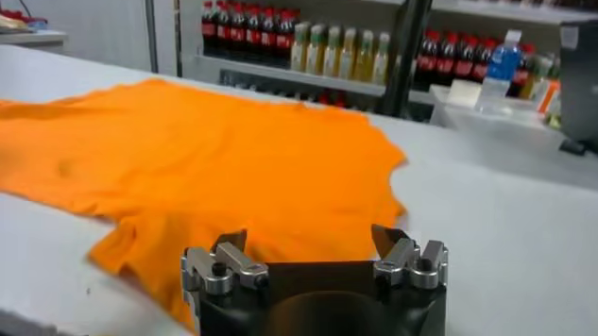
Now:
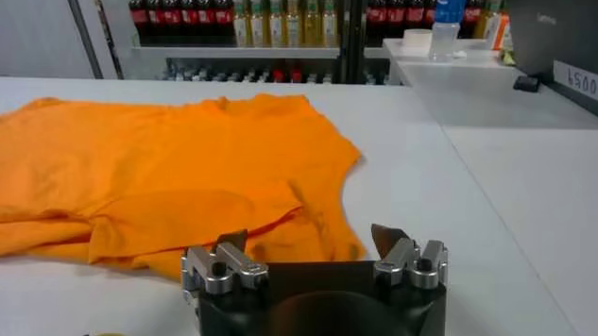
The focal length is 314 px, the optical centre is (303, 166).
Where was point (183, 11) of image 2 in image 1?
[248, 31]
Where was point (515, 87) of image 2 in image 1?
[561, 148]
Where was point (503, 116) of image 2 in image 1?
[546, 172]
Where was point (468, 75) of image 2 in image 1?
[512, 131]
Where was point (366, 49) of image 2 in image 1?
[411, 92]
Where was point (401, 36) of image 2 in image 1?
[450, 85]
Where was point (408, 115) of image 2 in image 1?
[455, 155]
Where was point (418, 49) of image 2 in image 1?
[465, 99]
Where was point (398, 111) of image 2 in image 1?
[445, 150]
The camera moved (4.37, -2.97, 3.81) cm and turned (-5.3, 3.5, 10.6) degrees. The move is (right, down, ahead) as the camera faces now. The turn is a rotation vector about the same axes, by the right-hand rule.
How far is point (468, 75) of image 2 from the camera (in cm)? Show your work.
Same point in image 1: (512, 131)
Lens distortion: small
Corrected for the turn = (512, 131) rotated by (5.3, -3.5, -10.6) degrees = (477, 67)
Disparity in x = 477 - 468 = 9 px, too small to triangulate
Estimated depth ≈ 67.8 cm
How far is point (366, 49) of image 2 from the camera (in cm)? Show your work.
Same point in image 1: (411, 92)
Lens distortion: small
Corrected for the turn = (411, 92) rotated by (5.3, -3.5, -10.6) degrees = (375, 45)
Disparity in x = 375 - 366 = 9 px, too small to triangulate
Estimated depth ≈ 119.9 cm
